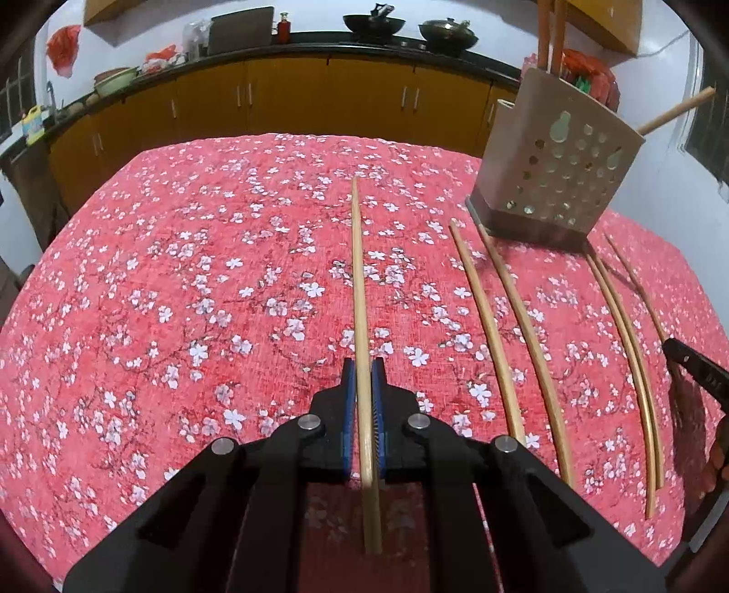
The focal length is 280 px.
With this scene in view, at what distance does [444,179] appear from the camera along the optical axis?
0.270 metres

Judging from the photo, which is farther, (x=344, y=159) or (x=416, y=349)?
(x=344, y=159)

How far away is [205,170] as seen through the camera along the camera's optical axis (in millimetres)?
248

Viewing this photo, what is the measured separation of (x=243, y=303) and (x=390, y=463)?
120mm

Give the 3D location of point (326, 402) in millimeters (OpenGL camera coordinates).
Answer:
(-12, -35, -87)

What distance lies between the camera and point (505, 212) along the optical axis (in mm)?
201

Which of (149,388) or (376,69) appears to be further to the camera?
(376,69)

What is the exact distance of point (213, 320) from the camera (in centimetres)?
13.9

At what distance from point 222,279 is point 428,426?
5.64 inches

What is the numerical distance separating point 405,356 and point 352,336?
1.14 inches

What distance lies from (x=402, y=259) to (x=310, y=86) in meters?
1.233

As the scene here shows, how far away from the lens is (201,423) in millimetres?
104

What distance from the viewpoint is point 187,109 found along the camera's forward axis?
37.55 inches

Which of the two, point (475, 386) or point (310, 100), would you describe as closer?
point (475, 386)

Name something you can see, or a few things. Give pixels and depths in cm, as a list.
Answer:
- table (182, 274): 15.7 cm
- beige perforated utensil holder (554, 169): 16.3 cm

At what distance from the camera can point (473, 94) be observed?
100.1 centimetres

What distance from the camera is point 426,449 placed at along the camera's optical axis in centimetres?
6.6

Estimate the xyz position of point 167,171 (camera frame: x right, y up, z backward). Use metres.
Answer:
(-0.231, 0.147, -0.248)
